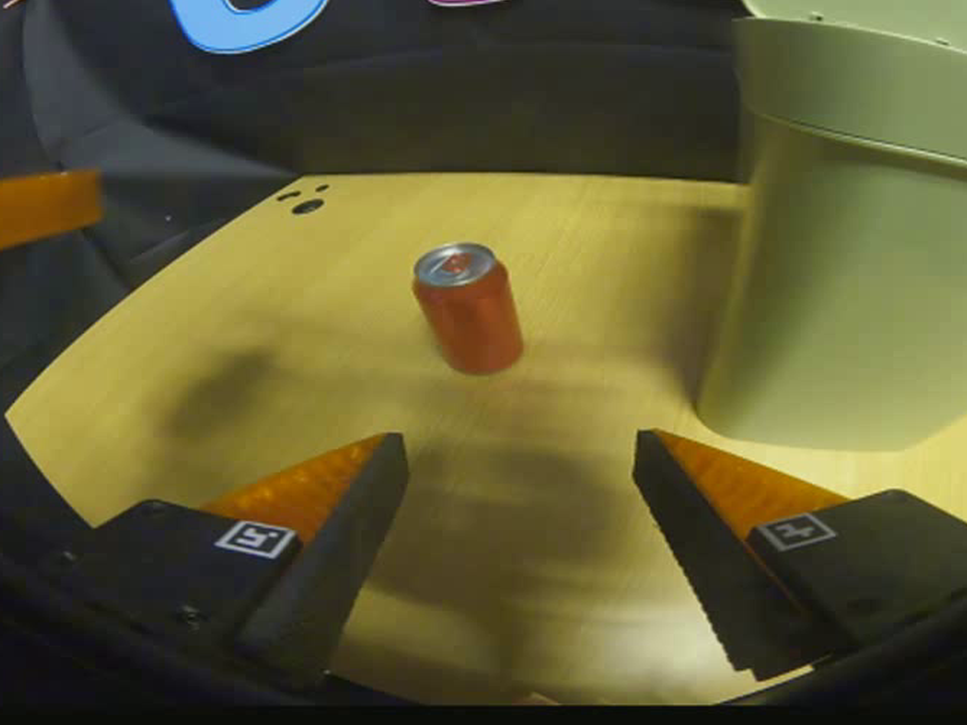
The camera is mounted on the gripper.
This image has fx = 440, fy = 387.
**Question:** check: width of the can at <469, 308> < 100 mm? Reply YES or NO.
**Answer:** YES.

**Question:** Okay, the table at <281, 351> versus the can at <469, 308>: which one's closer to the camera? Tell me briefly.
**Answer:** Looks like the can.

